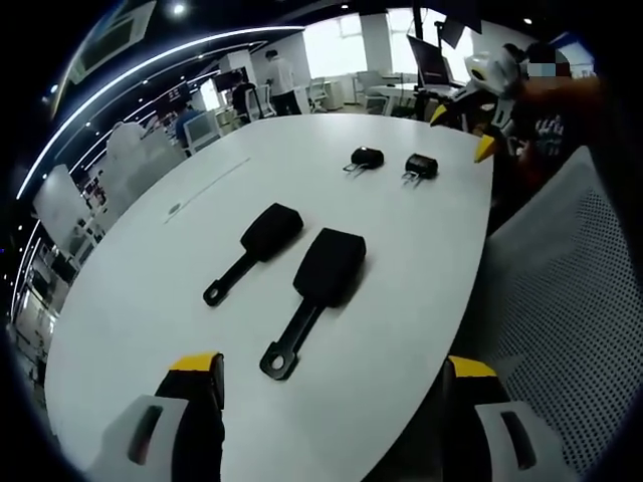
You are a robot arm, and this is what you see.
**Could you figure out which of the spot at pixel 282,92 and the spot at pixel 271,175 is farther away?
Options: the spot at pixel 282,92 | the spot at pixel 271,175**
the spot at pixel 282,92

**Could you figure out which of the spot at pixel 334,423 and the spot at pixel 247,148 is farther away?
Options: the spot at pixel 334,423 | the spot at pixel 247,148**
the spot at pixel 247,148

**Could you figure out which of the spot at pixel 331,83 and the spot at pixel 215,384 is farther away?
Options: the spot at pixel 215,384 | the spot at pixel 331,83**
the spot at pixel 331,83

**Tell me the distance from the camera to the spot at pixel 349,181.
Options: 0.159 m | 1.401 m | 0.678 m | 0.328 m**
0.328 m

**Between the spot at pixel 215,384 and the spot at pixel 349,181, how far is it?
Options: 0.321 m | 1.234 m | 0.630 m**
0.321 m

